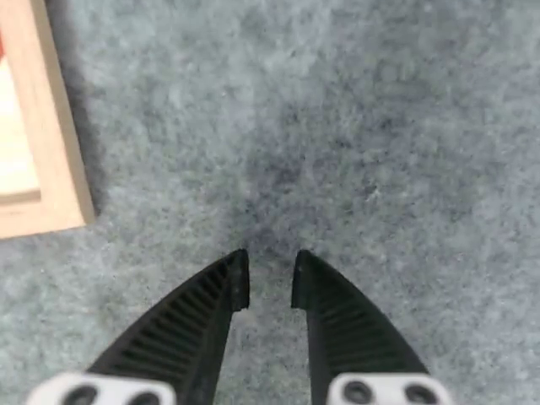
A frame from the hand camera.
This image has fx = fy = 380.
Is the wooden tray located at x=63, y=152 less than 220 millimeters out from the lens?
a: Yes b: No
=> a: Yes
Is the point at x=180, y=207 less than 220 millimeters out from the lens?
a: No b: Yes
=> b: Yes
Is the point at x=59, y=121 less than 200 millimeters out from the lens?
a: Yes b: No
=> a: Yes
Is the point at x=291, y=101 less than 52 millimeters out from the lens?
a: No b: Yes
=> a: No
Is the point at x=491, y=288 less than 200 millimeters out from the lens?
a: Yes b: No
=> a: Yes
